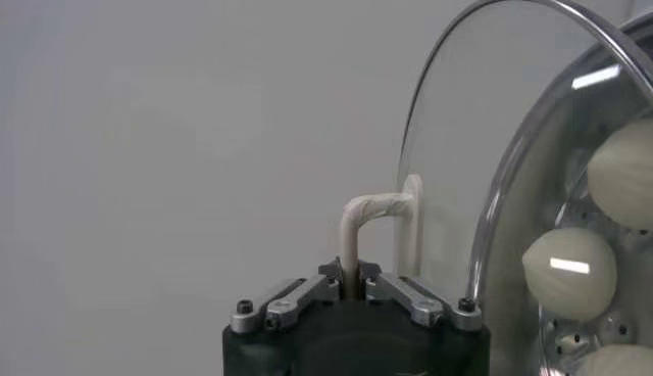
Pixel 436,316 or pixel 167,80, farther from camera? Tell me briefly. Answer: Out of pixel 436,316 and pixel 167,80, the one further from the camera is pixel 167,80.
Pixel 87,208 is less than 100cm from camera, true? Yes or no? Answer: yes
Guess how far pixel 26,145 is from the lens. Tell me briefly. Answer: Pixel 26,145 appears at a camera distance of 55.8cm.
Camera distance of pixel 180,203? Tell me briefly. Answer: Pixel 180,203 lies at roughly 54.5cm from the camera.
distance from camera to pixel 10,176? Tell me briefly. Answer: Pixel 10,176 appears at a camera distance of 55.3cm.
